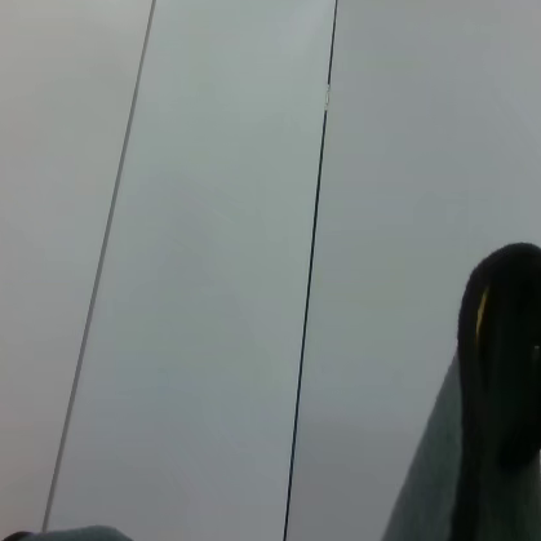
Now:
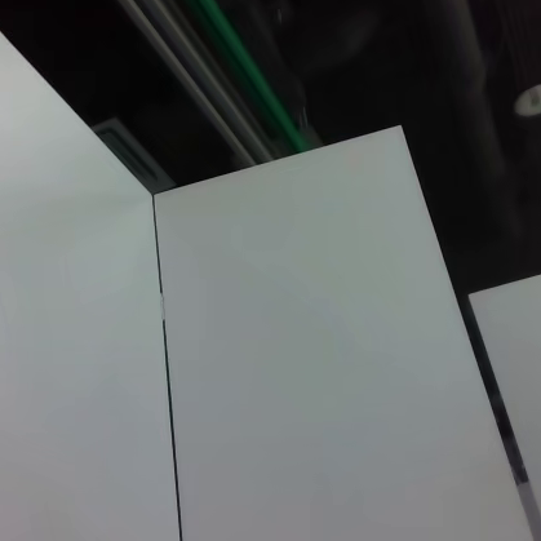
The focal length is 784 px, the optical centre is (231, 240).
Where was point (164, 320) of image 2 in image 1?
[326, 111]
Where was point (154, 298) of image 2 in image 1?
[320, 87]
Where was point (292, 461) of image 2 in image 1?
[426, 262]
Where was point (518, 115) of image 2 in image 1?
out of view
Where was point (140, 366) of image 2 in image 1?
[295, 145]
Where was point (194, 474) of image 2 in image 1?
[328, 256]
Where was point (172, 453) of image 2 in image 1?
[310, 234]
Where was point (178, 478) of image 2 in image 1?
[312, 257]
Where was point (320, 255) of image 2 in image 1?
[504, 67]
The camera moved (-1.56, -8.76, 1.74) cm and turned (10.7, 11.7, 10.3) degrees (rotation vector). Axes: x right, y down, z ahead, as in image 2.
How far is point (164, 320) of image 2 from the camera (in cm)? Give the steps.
Same point in image 1: (326, 111)
Lens distortion: small
With the camera's turn undone = (326, 111) rotated by (-10.7, -11.7, -10.3) degrees = (154, 258)
Shift in y = 258 - 320 = -62 px
Pixels from centre = 258 - 240 = 18 px
Depth = (focal length * move down - pixels from centre * move ahead) / shift = (784 * (-8.76) - 18 * 1.74) / (-62) = (-6867.84 - 31.32) / (-62) = -6899.16 / (-62) = 111.3 cm
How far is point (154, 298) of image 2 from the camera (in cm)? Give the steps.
Same point in image 1: (320, 87)
Lens distortion: small
With the camera's turn undone = (320, 87) rotated by (-10.7, -11.7, -10.3) degrees = (144, 236)
Shift in y = 236 - 298 = -62 px
Pixels from centre = 236 - 240 = -4 px
Depth = (focal length * move down - pixels from centre * move ahead) / shift = (784 * (-8.76) - (-4) * 1.74) / (-62) = (-6867.84 - (-6.96)) / (-62) = -6860.88 / (-62) = 110.7 cm
